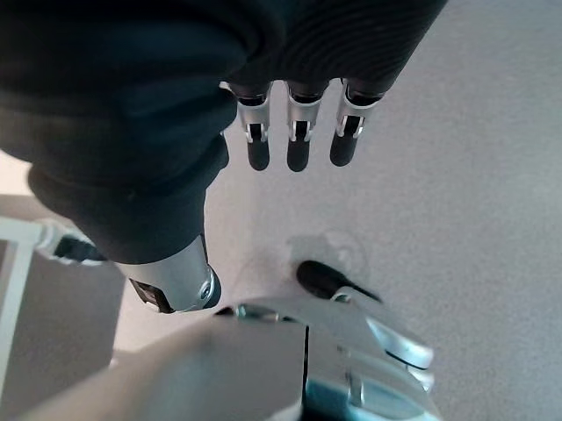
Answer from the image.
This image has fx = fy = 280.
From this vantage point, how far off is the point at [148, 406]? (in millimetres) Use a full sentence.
The camera sees the point at [148, 406] at a depth of 110 millimetres.
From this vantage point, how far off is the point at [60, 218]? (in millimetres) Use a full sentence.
The camera sees the point at [60, 218] at a depth of 756 millimetres.
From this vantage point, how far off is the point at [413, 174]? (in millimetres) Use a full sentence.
The camera sees the point at [413, 174] at a depth of 632 millimetres.
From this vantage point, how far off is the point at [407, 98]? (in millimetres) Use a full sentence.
The camera sees the point at [407, 98] at a depth of 661 millimetres.
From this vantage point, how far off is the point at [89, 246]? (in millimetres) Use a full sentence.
The camera sees the point at [89, 246] at a depth of 599 millimetres.
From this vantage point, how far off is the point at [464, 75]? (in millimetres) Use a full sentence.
The camera sees the point at [464, 75] at a depth of 654 millimetres.
